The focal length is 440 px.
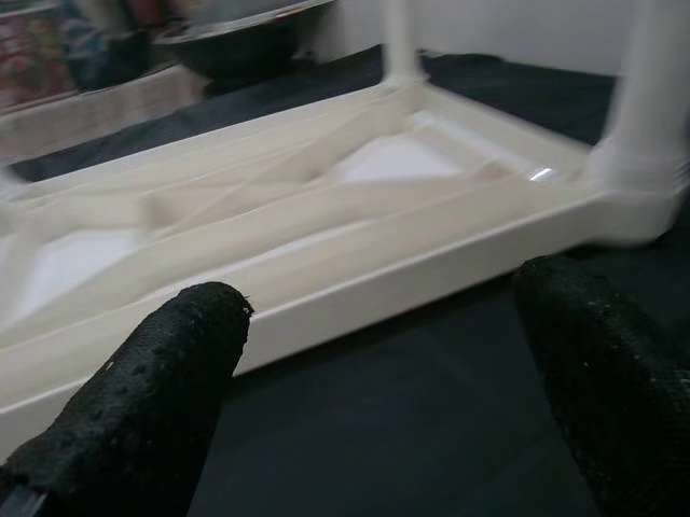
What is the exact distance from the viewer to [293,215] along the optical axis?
0.945ft

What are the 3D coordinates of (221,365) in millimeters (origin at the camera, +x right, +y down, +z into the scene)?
(-25, 21, 84)

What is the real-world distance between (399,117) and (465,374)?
29.9 centimetres

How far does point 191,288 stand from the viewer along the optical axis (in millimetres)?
90

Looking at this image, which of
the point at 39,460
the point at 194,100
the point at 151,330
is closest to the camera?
the point at 39,460

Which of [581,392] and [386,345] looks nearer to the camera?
[581,392]

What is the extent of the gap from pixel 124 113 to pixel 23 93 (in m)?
0.20

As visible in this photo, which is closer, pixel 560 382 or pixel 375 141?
pixel 560 382

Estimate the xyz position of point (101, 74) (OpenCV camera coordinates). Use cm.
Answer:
(-57.6, -41.9, 99.6)

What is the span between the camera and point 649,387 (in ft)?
0.20

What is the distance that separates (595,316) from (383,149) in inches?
13.94

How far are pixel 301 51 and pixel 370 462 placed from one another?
34.88 inches

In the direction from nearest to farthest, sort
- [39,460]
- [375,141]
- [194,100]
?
[39,460], [375,141], [194,100]

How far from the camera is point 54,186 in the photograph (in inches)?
14.42

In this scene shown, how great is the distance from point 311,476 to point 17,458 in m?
0.15

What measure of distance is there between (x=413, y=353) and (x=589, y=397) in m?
0.16

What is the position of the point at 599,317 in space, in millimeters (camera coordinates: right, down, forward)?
(40, 10, 71)

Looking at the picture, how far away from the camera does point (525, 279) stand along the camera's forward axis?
9.1cm

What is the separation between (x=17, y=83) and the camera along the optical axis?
3.128ft

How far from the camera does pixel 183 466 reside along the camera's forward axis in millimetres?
70

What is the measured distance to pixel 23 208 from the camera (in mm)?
360

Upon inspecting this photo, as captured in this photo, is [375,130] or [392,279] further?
[375,130]

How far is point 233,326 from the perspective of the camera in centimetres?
9.2
